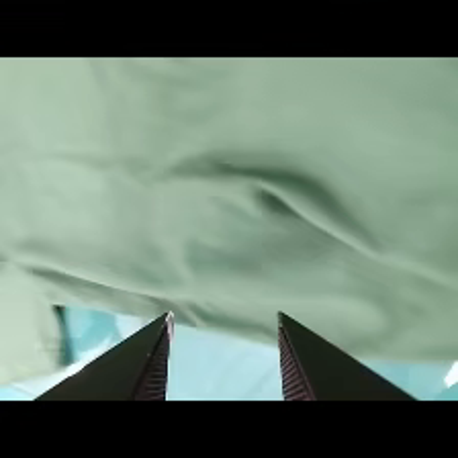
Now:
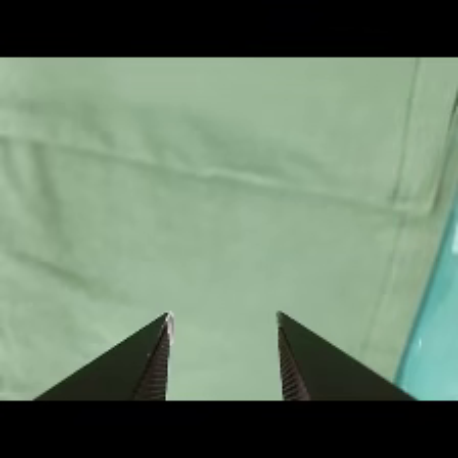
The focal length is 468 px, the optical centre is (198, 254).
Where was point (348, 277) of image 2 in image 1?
[417, 191]
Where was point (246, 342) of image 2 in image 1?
[304, 275]
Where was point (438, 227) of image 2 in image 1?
out of view
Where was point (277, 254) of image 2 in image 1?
[333, 173]
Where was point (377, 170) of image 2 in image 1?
out of view
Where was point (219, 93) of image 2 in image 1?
out of view
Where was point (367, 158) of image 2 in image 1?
out of view
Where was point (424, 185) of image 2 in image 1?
out of view
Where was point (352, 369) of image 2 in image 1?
on the gripper
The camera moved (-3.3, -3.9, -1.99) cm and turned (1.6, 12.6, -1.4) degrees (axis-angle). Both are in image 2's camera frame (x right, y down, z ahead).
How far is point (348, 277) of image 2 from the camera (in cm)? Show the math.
In image 1: (417, 191)
Lens distortion: small
With the camera's turn undone = (417, 191) rotated by (-1.6, -12.6, 1.4) degrees = (302, 212)
Disparity in y = 212 - 277 = -65 px
Pixels from centre = 212 - 254 = -42 px
Depth = (focal length × move down - pixels from centre × move ahead) / disparity = (468 × (-3.9) - (-42) × (-1.99)) / (-65) = (-1825.2 - 83.58) / (-65) = -1908.78 / (-65) = 29.4 cm
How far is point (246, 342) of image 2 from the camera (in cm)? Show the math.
In image 1: (304, 275)
Lens distortion: small
With the camera's turn undone = (304, 275) rotated by (-1.6, -12.6, 1.4) degrees = (199, 289)
Disparity in y = 289 - 342 = -53 px
Pixels from centre = 289 - 254 = 35 px
Depth = (focal length × move down - pixels from centre × move ahead) / disparity = (468 × (-3.9) - 35 × (-1.99)) / (-53) = (-1825.2 - (-69.65)) / (-53) = -1755.55 / (-53) = 33.1 cm
